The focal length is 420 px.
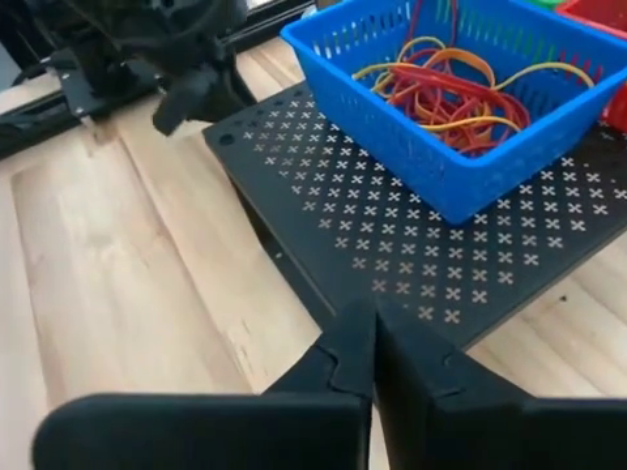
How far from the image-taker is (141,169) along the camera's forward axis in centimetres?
50.3

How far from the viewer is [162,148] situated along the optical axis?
1.710ft

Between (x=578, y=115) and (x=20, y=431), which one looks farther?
(x=20, y=431)

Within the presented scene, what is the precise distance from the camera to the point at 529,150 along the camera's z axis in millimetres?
179

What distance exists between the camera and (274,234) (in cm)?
23.0

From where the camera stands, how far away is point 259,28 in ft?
2.078

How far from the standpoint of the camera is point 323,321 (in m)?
0.340

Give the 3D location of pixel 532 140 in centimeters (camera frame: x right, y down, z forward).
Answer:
(8.6, -3.7, 16.2)

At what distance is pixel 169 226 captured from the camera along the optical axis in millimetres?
438

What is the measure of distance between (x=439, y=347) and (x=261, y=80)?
1.835 feet

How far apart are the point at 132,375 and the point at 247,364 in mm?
94

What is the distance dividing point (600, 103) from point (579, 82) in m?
0.028

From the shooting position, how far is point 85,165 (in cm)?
52.7

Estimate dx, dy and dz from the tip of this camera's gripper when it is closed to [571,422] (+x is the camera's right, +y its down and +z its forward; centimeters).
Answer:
(0.4, -0.4, -7.5)

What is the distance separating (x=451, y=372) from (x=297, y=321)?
0.288m

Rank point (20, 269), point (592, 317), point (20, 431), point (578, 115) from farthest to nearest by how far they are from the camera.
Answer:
point (20, 269)
point (20, 431)
point (592, 317)
point (578, 115)

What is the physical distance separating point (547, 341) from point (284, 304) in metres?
0.205

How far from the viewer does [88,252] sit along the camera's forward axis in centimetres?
43.6

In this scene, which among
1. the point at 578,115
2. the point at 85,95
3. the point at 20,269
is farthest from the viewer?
the point at 85,95

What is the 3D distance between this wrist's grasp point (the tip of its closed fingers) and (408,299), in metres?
0.086

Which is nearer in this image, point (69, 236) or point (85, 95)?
point (69, 236)

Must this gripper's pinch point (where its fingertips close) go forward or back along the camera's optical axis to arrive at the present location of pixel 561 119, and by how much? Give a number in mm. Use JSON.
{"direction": "forward", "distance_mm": 55}

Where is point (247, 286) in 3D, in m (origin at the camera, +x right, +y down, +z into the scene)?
(-0.057, 0.045, 0.375)

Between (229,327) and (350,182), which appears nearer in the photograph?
(350,182)

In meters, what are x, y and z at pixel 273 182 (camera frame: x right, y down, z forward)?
(-0.023, -0.031, 0.252)

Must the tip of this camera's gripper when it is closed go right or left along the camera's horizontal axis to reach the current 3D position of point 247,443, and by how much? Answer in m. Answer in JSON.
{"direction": "left", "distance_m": 0.022}

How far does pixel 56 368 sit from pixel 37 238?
0.167 metres
